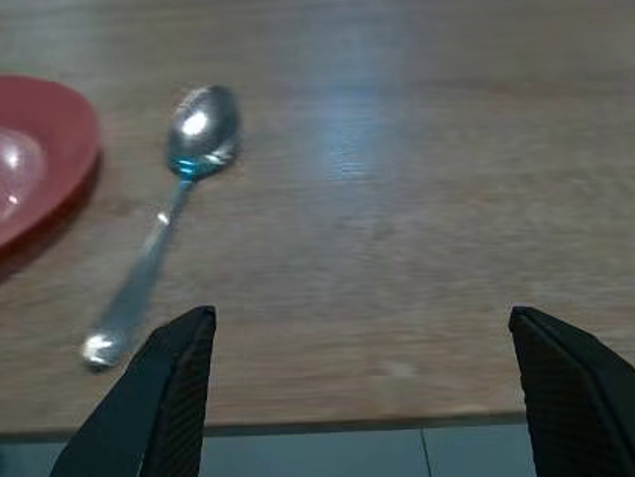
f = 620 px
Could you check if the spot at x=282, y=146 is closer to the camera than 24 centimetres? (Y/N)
N
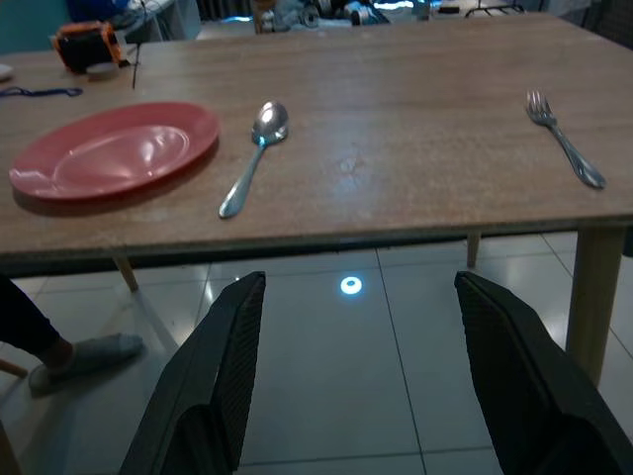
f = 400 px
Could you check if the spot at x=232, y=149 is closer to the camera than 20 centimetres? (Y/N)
N
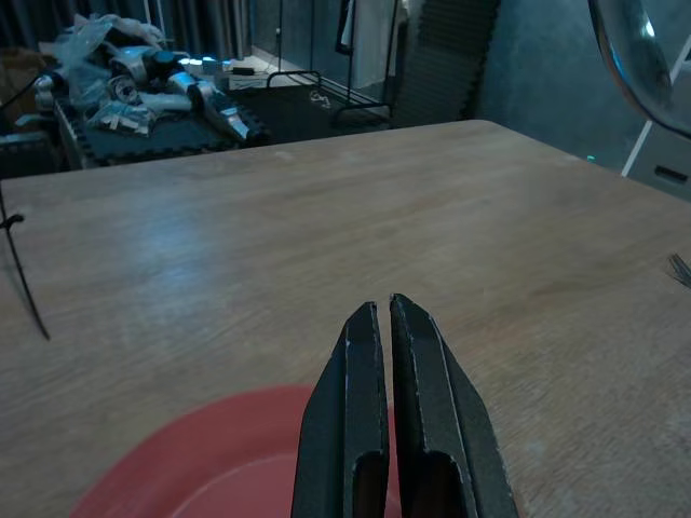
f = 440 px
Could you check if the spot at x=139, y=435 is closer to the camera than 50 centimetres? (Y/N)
Y
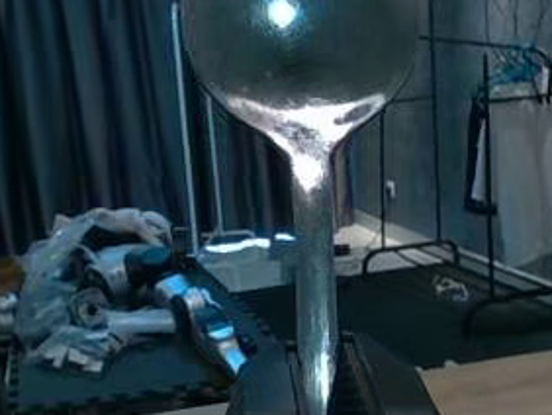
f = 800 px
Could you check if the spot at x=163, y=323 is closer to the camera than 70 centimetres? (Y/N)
N
